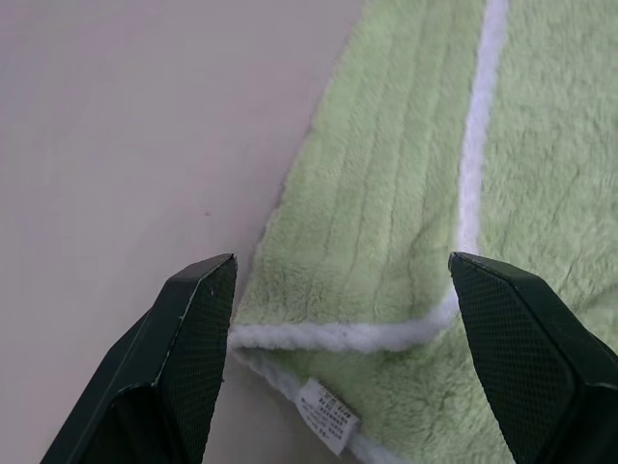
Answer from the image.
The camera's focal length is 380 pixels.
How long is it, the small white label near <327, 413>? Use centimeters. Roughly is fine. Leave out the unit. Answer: 2
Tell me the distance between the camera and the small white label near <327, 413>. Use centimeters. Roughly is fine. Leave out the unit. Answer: 12
